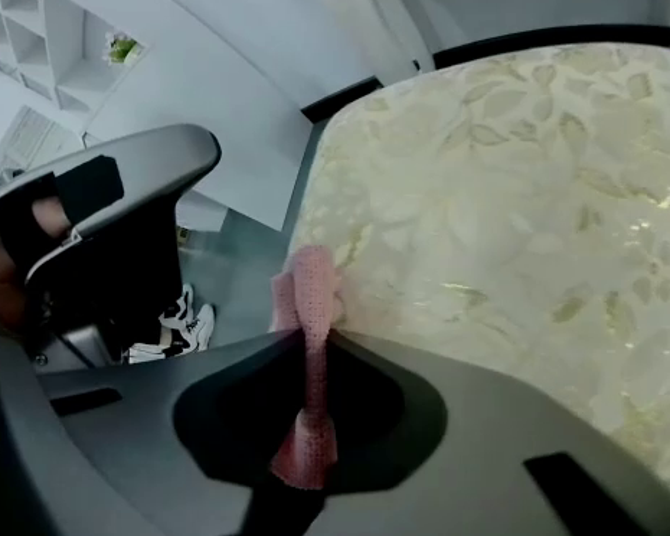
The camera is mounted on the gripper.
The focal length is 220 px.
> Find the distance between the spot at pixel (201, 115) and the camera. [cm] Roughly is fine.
53cm, roughly.
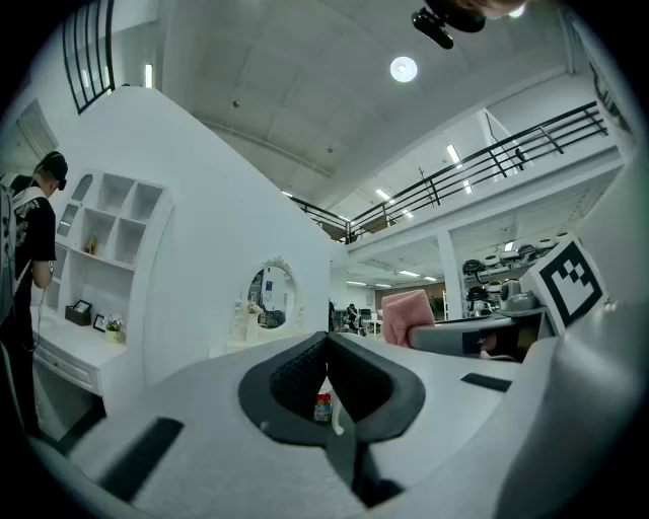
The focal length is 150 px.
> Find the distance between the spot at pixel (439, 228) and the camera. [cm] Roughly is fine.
245cm, roughly.
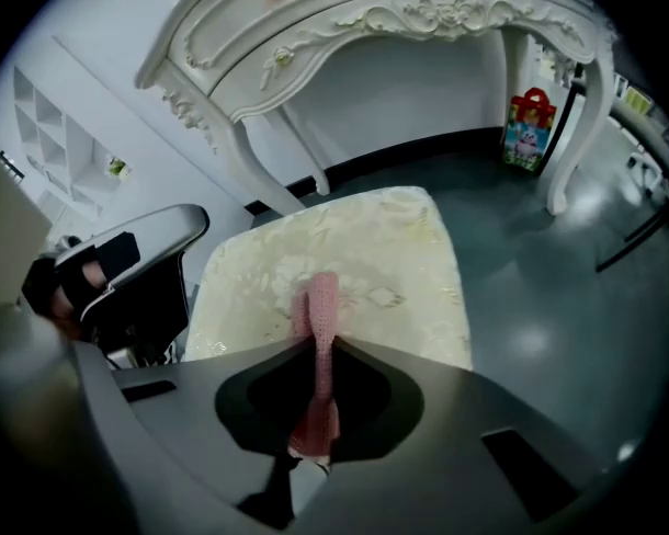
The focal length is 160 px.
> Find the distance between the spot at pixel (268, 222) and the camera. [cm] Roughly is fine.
95cm, roughly.
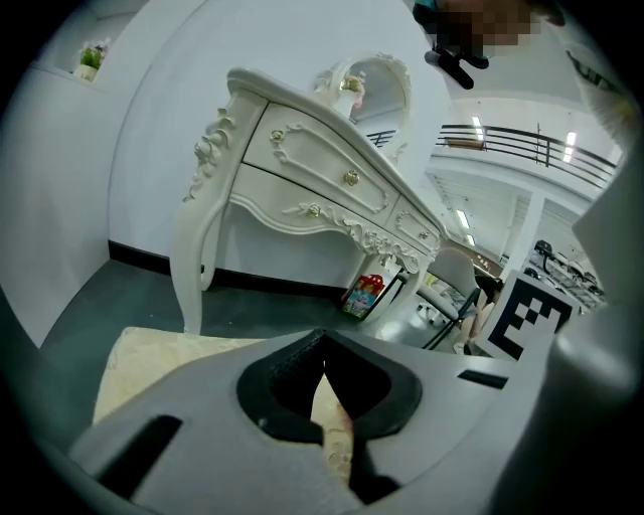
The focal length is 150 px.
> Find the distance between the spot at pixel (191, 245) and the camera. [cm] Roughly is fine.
23cm, roughly.
